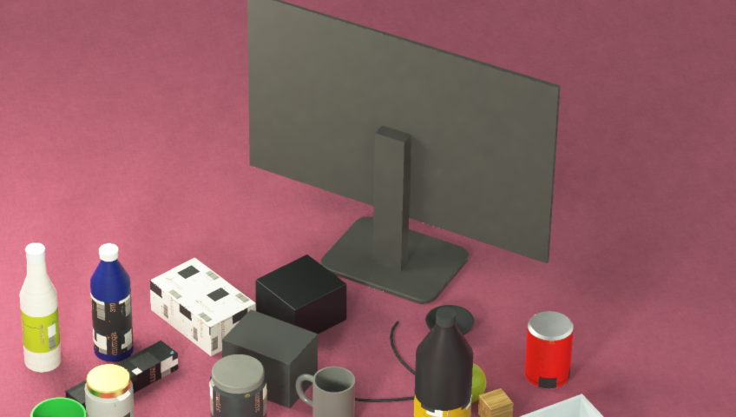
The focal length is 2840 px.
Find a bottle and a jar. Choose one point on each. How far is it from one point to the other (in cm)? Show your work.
Bottle: pixel (111, 307), depth ≈ 460.6 cm
Jar: pixel (108, 392), depth ≈ 438.5 cm
Offset in the image plane ≈ 12.3 cm
Depth offset = 460.6 − 438.5 = 22.1 cm
Total distance = √(offset in the image plane² + depth offset²) = √(12.3² + 22.1²) = 25.3 cm
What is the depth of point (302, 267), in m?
4.759
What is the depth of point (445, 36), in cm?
546.9
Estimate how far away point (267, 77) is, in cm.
480.9
